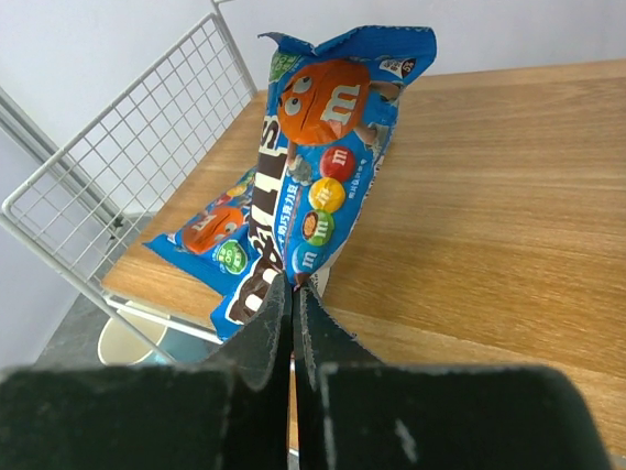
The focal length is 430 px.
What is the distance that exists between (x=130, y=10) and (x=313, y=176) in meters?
0.46

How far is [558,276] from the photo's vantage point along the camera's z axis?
151mm

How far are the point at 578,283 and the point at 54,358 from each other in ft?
2.12

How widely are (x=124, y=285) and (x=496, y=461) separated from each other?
23.2 centimetres

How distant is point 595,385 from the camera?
0.413 feet

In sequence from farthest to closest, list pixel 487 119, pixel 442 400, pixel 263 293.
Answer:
pixel 487 119 > pixel 263 293 > pixel 442 400

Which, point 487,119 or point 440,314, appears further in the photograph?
point 487,119

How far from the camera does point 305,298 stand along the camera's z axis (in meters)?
0.12

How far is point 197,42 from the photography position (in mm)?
445

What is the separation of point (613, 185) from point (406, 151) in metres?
0.09

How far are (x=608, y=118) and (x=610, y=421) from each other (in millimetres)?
135

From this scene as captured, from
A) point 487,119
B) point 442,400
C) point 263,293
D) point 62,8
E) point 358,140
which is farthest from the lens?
point 62,8

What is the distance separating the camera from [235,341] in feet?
0.29

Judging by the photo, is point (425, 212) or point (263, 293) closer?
point (263, 293)

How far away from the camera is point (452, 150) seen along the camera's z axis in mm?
212

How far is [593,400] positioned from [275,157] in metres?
0.12

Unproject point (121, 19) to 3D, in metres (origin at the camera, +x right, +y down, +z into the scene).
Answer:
(-0.219, -0.247, 0.476)

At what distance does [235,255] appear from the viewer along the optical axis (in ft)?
0.59

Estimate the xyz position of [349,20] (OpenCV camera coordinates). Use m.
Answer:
(0.037, -0.218, 0.432)

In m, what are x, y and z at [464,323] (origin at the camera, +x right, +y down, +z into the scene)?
(0.053, 0.031, 0.152)

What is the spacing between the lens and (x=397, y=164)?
21.9 centimetres

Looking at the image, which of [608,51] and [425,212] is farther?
[608,51]

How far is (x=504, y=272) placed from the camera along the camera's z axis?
0.16 metres
